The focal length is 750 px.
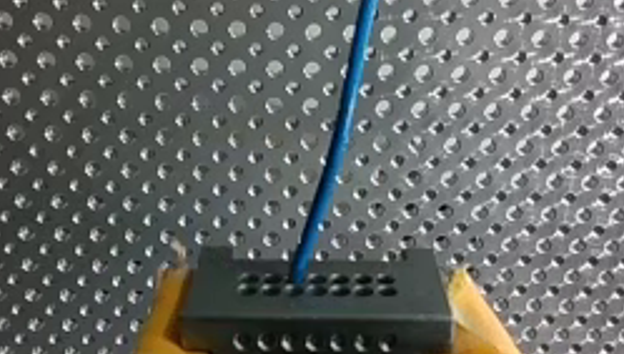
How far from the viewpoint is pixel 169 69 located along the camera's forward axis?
15.90 inches

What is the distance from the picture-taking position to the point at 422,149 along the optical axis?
0.423m

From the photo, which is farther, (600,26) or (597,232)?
(597,232)

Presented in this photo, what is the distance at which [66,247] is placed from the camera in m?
0.436

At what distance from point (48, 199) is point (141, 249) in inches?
2.32

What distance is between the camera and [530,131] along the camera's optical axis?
42.1 centimetres

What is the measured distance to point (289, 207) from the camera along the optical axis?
1.417 feet

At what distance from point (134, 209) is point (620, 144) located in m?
0.277

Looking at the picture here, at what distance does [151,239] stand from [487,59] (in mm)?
214

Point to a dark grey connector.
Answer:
(317, 295)

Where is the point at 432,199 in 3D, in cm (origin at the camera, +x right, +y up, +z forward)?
(6.9, -1.3, 43.4)

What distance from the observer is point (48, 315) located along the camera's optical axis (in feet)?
1.480

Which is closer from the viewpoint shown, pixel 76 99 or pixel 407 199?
pixel 76 99

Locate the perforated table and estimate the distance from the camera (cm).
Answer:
(585, 119), 42.0 cm

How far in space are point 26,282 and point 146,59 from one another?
15.4 cm

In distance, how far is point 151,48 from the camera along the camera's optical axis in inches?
15.66

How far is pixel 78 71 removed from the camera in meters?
0.400

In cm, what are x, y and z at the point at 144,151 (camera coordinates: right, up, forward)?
(-9.4, 1.4, 42.1)

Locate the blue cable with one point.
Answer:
(349, 94)
